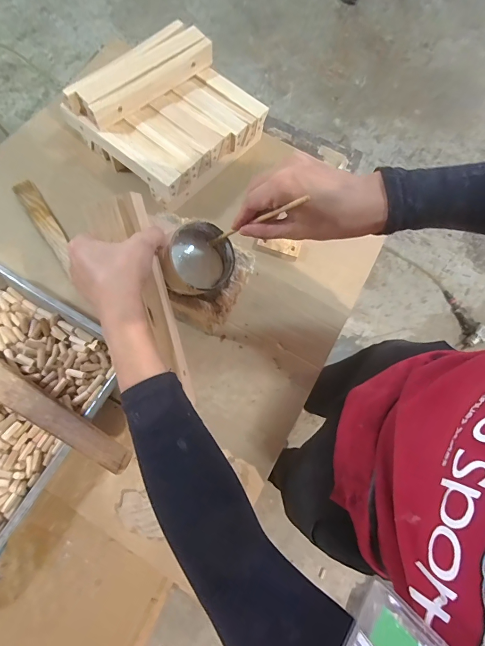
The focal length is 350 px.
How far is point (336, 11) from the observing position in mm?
2095

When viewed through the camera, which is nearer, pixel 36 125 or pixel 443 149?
pixel 36 125

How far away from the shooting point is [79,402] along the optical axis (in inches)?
21.22

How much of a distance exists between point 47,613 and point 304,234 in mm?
604

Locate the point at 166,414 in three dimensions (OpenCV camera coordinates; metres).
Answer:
(-0.060, 0.072, 0.280)

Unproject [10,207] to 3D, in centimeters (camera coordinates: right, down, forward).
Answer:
(-41.9, -20.9, 63.7)

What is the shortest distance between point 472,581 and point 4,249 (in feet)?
2.409

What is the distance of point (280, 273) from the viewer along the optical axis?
0.627 metres

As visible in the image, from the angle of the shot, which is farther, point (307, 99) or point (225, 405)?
point (307, 99)

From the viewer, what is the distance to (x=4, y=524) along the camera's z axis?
0.491 meters

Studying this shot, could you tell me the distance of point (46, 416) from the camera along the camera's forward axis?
482 millimetres

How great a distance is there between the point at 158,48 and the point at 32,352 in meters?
0.563

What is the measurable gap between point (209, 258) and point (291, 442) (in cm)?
107.0

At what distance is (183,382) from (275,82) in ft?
6.423

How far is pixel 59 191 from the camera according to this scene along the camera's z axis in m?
0.654

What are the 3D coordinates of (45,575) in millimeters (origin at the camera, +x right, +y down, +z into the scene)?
(-280, 359, 501)

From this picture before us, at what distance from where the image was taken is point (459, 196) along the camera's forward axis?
0.296m

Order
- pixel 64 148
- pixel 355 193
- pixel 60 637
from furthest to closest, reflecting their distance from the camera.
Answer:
pixel 64 148, pixel 60 637, pixel 355 193

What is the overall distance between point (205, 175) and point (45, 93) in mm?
1757

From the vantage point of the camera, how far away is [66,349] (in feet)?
1.843

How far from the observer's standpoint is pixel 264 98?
6.156ft

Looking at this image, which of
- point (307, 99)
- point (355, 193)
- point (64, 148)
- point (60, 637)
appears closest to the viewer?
point (355, 193)

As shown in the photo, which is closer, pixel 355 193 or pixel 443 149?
pixel 355 193
